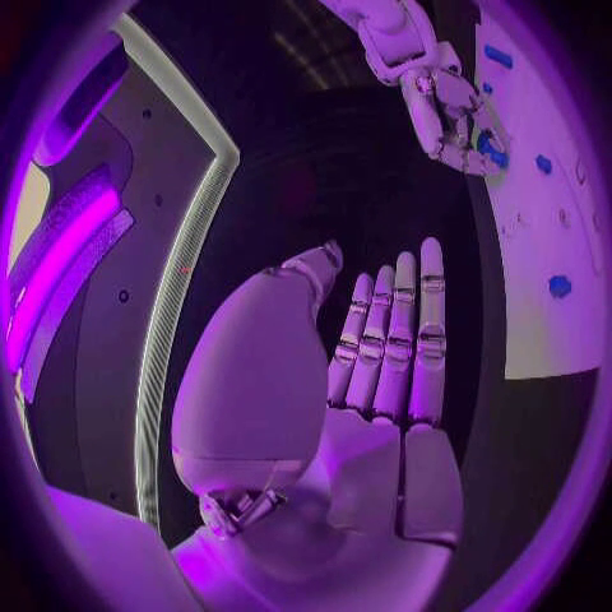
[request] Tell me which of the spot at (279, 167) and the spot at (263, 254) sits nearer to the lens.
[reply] spot at (263, 254)
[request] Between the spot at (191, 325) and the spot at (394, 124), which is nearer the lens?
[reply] spot at (394, 124)
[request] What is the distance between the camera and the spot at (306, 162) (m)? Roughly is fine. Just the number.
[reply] 0.94
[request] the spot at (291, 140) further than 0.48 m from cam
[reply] yes
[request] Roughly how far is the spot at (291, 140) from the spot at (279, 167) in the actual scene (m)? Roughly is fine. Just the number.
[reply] 0.26
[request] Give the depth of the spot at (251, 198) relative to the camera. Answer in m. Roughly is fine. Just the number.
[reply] 1.10
